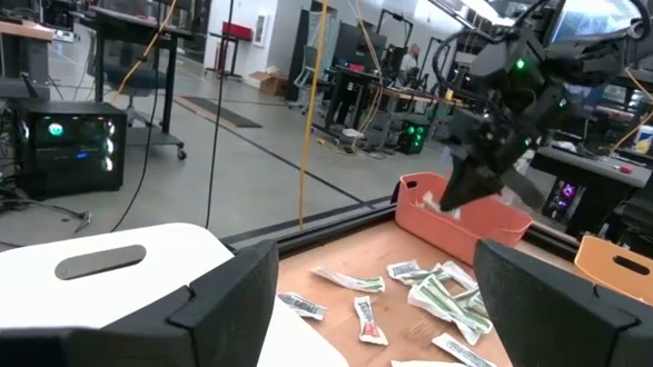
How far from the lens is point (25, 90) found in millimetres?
1832

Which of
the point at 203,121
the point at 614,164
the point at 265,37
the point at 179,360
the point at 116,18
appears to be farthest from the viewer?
the point at 265,37

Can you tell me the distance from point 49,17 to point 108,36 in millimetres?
1528

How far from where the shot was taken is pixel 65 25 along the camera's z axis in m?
3.433

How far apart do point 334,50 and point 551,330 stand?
4718 millimetres

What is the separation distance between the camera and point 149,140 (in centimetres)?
255.3

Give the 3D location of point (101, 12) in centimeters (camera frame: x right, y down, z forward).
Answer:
(-145.0, -110.2, 237.8)

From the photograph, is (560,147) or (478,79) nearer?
(478,79)

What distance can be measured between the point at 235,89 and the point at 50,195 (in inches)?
153.65

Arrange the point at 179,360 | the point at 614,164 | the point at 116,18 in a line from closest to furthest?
the point at 179,360 < the point at 614,164 < the point at 116,18

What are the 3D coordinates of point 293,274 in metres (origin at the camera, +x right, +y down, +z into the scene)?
(-0.037, 0.101, 0.402)

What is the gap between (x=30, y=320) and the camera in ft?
0.749

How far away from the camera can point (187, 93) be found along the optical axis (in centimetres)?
450.6

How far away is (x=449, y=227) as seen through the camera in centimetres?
53.1

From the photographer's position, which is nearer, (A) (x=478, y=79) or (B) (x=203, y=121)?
(A) (x=478, y=79)

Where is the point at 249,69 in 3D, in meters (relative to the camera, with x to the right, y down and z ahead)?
(-1.164, -1.732, 5.541)

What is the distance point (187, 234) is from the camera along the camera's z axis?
0.962 ft

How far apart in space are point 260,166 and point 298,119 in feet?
7.130

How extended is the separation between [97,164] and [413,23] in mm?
4063

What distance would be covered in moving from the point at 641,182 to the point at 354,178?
265.2 centimetres

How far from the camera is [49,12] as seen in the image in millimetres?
3353

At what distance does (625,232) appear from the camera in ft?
2.062

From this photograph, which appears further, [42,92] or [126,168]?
[126,168]
